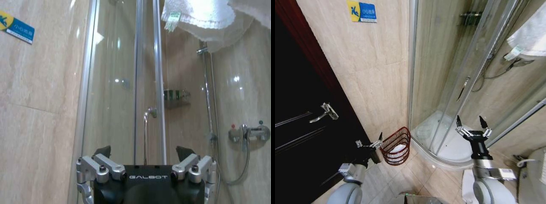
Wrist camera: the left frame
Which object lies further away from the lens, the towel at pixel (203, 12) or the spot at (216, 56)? The spot at (216, 56)
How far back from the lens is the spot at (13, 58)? 56.7 cm
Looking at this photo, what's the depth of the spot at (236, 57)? 101.6 cm
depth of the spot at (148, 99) 45.6 cm
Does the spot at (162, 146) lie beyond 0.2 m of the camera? Yes
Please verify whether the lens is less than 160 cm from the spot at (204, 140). Yes
